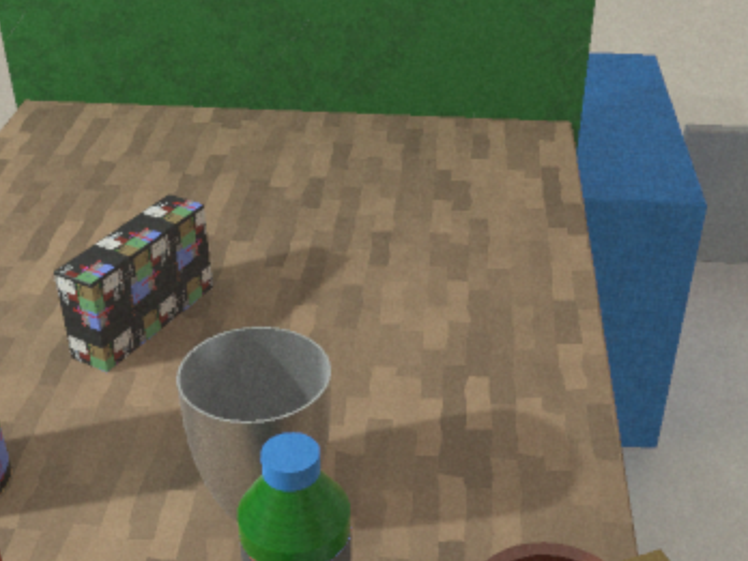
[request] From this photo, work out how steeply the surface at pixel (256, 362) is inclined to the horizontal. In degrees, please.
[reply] Around 87°.
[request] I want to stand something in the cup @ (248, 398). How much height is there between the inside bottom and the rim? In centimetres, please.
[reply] Around 10 cm.
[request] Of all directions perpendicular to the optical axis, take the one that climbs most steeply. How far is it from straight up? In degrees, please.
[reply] Around 34°.
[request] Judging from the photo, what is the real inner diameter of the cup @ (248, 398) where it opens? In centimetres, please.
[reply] Around 9 cm.
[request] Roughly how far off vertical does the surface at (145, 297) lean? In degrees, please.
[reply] Around 0°.
